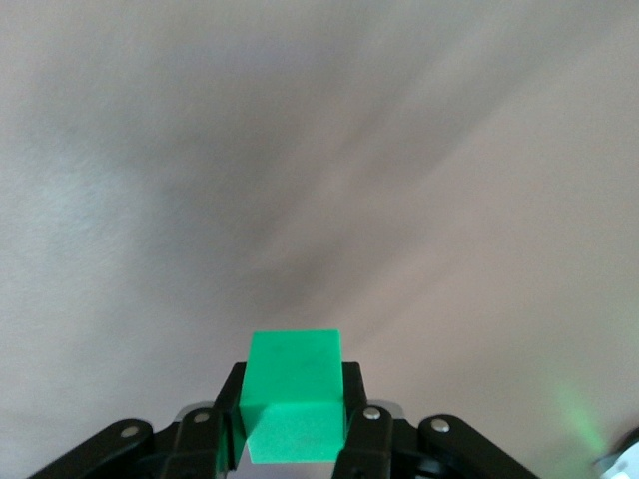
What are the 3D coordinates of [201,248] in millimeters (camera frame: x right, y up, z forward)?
(-74, -5, 236)

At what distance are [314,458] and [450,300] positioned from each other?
0.608 feet

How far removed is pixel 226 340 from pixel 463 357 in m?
0.20

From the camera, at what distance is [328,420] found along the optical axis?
0.13 meters

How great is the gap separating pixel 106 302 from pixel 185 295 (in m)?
0.05

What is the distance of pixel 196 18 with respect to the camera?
0.16 meters

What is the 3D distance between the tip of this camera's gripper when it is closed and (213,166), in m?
0.12

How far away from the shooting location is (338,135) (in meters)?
0.20

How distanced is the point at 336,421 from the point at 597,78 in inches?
8.42

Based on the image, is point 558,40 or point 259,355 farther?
point 558,40

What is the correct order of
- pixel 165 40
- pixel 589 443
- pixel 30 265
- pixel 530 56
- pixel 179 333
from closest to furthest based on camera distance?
pixel 165 40, pixel 530 56, pixel 30 265, pixel 179 333, pixel 589 443

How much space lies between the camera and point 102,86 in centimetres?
17.6

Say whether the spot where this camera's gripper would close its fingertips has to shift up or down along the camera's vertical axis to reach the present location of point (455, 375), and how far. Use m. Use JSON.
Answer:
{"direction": "down", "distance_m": 0.063}

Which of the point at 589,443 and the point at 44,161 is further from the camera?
the point at 589,443

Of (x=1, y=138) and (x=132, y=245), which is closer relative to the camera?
(x=1, y=138)

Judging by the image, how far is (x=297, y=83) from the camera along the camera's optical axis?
0.18 m

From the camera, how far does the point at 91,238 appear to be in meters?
0.22

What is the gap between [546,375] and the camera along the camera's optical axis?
1.218ft

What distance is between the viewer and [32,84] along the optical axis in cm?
17.2

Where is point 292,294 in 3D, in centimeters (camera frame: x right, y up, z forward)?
(-2.1, -3.7, 26.8)

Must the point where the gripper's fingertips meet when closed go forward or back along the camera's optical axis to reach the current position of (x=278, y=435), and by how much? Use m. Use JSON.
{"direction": "back", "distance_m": 0.031}

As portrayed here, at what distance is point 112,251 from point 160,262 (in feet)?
0.09

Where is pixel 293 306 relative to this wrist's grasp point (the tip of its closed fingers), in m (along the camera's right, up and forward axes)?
(-0.010, 0.013, 0.111)

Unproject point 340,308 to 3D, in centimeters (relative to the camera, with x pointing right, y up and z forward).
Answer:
(1.4, -4.9, 28.2)

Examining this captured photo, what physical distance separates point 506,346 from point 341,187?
0.733 ft

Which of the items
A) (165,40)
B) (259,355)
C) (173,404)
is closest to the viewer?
(259,355)

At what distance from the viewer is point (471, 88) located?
196mm
